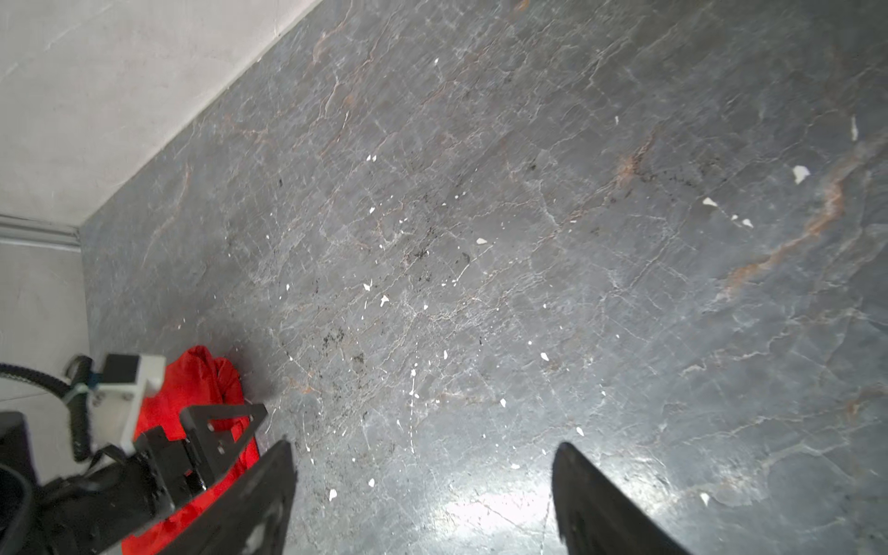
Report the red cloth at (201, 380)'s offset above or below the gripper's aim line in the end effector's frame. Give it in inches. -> 6.8 in down
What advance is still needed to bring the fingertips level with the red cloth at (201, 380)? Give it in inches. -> ~8.3 in
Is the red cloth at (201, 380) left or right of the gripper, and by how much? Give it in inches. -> 10.0 in to the left
